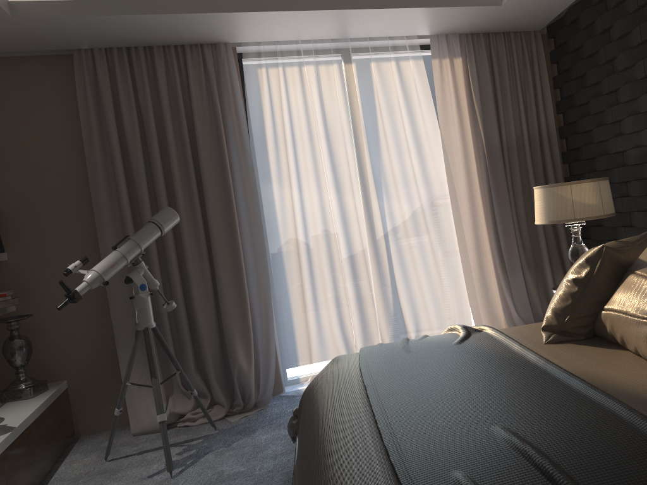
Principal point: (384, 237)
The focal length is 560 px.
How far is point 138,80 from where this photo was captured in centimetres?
367

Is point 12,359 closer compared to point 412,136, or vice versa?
point 12,359

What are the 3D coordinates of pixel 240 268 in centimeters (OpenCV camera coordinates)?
(-97, 21, 374)

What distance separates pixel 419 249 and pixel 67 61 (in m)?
2.73

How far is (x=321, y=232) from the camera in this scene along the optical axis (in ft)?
13.3

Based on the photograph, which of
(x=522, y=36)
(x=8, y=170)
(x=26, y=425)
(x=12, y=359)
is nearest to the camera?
(x=26, y=425)

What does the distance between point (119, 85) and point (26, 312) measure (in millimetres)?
1585

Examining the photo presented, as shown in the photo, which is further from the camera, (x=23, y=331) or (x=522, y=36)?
(x=522, y=36)

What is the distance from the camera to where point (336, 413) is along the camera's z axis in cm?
182

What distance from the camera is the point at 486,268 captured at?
4.31 meters

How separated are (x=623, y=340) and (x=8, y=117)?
378 cm

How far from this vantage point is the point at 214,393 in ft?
12.0

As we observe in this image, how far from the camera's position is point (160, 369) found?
363 centimetres

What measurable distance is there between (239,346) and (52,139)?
71.4 inches

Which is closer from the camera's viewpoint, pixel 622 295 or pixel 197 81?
pixel 622 295

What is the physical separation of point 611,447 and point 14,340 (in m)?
3.41

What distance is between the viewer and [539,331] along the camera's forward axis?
237cm

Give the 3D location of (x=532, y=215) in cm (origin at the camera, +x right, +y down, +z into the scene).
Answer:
(119, -17, 449)

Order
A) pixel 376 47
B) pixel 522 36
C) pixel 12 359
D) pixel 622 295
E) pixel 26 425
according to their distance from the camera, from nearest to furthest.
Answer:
pixel 622 295
pixel 26 425
pixel 12 359
pixel 376 47
pixel 522 36

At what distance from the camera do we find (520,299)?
4.36m

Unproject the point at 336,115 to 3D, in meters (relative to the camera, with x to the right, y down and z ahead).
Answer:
(-0.35, -0.88, 4.04)

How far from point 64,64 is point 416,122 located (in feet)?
7.94

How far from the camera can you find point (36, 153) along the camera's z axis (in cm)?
359
